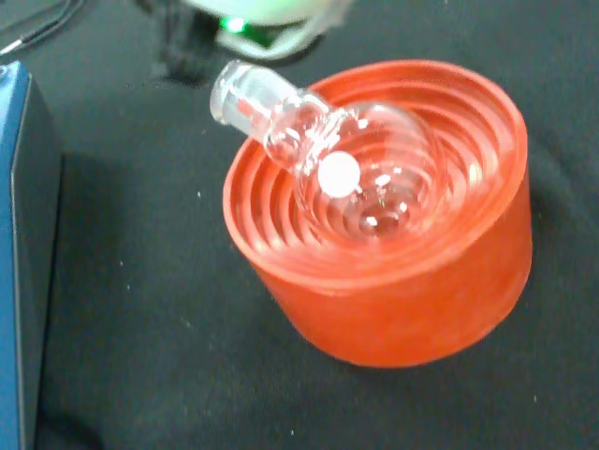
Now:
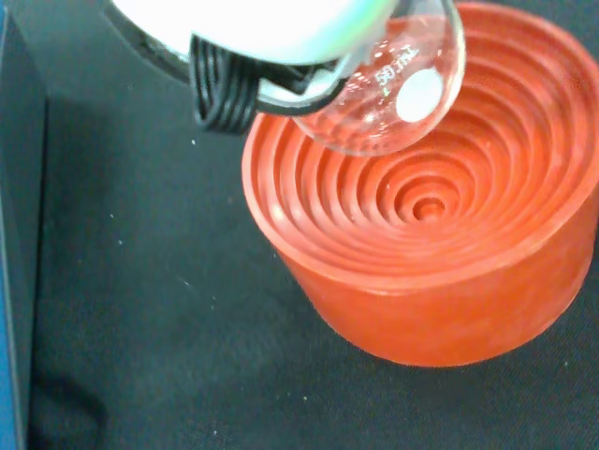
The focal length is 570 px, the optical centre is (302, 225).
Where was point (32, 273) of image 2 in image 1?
[43, 315]
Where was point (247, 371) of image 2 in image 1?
[240, 408]
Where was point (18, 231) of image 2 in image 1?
[32, 275]
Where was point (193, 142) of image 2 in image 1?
[198, 194]
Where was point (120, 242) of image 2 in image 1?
[128, 287]
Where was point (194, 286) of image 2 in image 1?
[193, 327]
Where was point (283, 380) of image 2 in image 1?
[274, 415]
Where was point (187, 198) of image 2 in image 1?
[191, 244]
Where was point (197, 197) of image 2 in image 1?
[199, 244]
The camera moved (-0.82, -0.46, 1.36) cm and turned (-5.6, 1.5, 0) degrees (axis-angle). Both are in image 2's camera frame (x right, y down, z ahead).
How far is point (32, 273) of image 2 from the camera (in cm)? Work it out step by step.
Match in image 1: (43, 315)
Lens distortion: small
Corrected for the turn = (43, 315) rotated by (5.6, -1.5, 0) degrees = (28, 259)
Disparity in y = 259 − 273 = -14 px
Pixels from centre = 259 − 225 = 34 px
Depth = (focal length × move down − pixels from centre × move ahead) / disparity = (570 × (-0.46) − 34 × 1.36) / (-14) = (-262.2 − 46.24) / (-14) = -308.44 / (-14) = 22.0 cm
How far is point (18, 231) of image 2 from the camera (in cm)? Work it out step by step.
Match in image 1: (32, 275)
Lens distortion: small
Corrected for the turn = (32, 275) rotated by (5.6, -1.5, 0) degrees = (15, 219)
Disparity in y = 219 − 231 = -12 px
Pixels from centre = 219 − 225 = -6 px
Depth = (focal length × move down − pixels from centre × move ahead) / disparity = (570 × (-0.46) − (-6) × 1.36) / (-12) = (-262.2 − (-8.16)) / (-12) = -254.04 / (-12) = 21.2 cm
